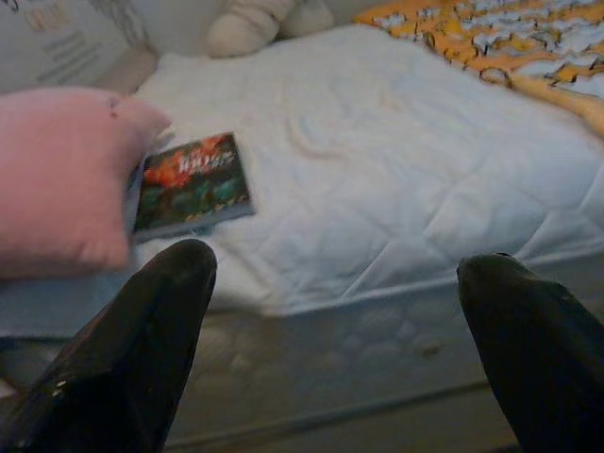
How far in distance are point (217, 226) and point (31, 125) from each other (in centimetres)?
24.1

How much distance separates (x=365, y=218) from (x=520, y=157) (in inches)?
8.40

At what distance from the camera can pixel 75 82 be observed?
854mm

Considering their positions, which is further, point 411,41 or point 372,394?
point 411,41

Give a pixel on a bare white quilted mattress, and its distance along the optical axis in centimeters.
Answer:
(377, 190), 46.2 centimeters

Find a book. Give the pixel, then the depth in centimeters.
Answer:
[190, 184], 50.2 centimeters

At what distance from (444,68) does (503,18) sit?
1.403ft

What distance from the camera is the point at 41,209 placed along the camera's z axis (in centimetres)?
35.8

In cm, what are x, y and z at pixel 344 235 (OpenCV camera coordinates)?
(4.5, 0.8, 43.2)

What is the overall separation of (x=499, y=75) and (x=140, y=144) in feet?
1.956

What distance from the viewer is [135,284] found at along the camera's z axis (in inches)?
2.90

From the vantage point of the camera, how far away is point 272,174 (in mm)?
512

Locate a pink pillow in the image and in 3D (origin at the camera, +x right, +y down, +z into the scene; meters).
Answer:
(57, 174), at (-0.251, -0.056, 0.389)

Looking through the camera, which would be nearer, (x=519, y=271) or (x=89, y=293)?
(x=519, y=271)

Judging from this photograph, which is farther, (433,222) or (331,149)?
(331,149)

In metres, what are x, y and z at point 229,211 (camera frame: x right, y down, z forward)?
(-0.086, -0.019, 0.446)

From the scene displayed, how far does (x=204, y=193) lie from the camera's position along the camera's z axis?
1.572ft

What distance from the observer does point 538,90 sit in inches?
22.14

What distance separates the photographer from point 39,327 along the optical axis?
1.322ft

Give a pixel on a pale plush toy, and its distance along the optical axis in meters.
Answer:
[255, 24], 1.202 meters

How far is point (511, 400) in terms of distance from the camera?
79 mm
